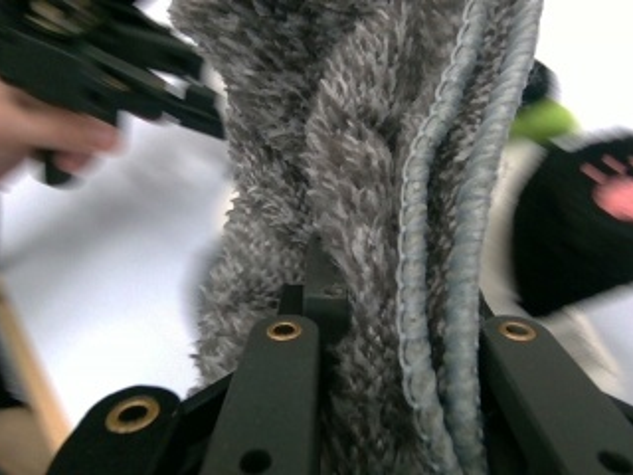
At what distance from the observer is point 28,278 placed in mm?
350

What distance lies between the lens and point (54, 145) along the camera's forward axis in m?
0.24

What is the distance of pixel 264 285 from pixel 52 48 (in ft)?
0.57

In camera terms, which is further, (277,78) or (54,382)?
(54,382)

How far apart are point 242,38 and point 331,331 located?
0.07 meters

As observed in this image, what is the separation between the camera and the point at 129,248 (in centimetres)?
32.1

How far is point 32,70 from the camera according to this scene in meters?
0.21

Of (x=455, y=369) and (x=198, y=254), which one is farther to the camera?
(x=198, y=254)

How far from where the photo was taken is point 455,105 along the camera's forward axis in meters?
0.08

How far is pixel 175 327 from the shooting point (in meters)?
0.27

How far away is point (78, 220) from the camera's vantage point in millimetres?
358

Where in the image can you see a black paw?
[614,212]

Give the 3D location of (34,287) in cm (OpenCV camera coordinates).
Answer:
(-21.6, 3.9, 34.1)

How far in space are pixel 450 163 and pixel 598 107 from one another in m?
0.22

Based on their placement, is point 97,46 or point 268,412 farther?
point 97,46

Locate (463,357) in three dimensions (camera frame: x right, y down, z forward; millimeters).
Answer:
(23, 19, 65)

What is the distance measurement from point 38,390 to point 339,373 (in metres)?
0.30

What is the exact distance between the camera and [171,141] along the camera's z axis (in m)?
0.36
